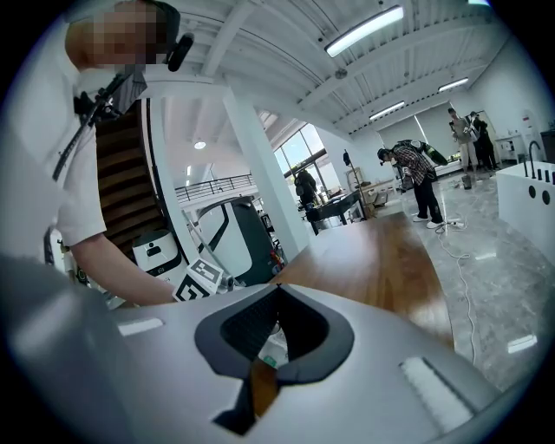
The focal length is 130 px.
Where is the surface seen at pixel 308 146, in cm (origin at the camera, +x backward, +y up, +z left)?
(-627.2, 392.1, -156.7)

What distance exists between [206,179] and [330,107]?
6.821 metres

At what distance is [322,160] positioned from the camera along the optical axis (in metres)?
6.098

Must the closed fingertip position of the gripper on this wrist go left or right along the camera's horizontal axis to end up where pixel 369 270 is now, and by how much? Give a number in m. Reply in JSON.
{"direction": "right", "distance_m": 0.304}

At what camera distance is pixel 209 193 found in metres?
6.392

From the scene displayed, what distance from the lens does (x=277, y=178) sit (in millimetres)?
1237

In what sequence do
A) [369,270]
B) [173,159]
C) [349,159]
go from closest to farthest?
[369,270] < [349,159] < [173,159]

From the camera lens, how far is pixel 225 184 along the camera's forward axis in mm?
6977

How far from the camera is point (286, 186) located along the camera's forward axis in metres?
1.292

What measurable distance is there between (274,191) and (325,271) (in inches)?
34.67

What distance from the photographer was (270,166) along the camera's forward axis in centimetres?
121.6

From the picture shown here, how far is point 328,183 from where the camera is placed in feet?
20.555

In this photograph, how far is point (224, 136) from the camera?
17.832 feet

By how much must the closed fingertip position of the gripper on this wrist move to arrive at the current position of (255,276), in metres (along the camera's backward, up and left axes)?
(-1.243, -0.553, 0.244)

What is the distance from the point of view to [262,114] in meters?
4.732

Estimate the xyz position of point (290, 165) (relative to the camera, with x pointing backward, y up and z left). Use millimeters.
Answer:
(-7204, 3196, -718)

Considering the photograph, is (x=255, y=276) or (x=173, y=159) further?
(x=173, y=159)

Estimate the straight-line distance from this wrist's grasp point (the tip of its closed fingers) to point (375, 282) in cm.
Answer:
36.5

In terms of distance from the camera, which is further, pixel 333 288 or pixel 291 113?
pixel 291 113

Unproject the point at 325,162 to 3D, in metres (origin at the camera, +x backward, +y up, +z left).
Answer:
(-6.013, 2.890, -2.347)

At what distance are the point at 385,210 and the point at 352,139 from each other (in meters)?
3.571

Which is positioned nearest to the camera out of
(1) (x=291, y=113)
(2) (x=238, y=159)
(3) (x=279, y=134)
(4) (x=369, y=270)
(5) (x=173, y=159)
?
(4) (x=369, y=270)

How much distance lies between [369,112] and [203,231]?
4928 millimetres

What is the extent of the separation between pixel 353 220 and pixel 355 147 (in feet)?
14.562

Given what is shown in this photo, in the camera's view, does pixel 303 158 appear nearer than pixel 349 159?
No

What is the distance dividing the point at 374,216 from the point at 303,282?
10.401 feet

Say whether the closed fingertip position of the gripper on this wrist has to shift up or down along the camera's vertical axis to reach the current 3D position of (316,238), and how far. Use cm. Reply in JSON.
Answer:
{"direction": "down", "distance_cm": 7.0}
